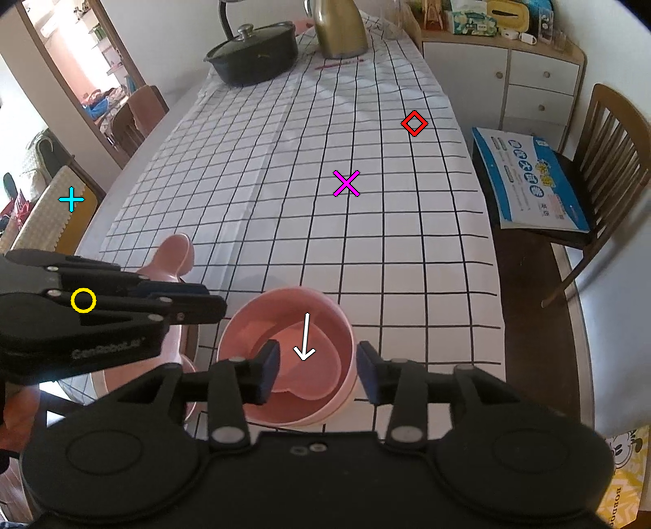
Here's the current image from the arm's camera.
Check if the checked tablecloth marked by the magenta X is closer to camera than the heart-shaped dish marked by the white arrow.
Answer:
no
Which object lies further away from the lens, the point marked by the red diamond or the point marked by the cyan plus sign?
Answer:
the point marked by the cyan plus sign
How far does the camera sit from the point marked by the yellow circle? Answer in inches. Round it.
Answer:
about 4 inches
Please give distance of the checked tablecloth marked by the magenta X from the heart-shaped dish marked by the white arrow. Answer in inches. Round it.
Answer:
about 11 inches
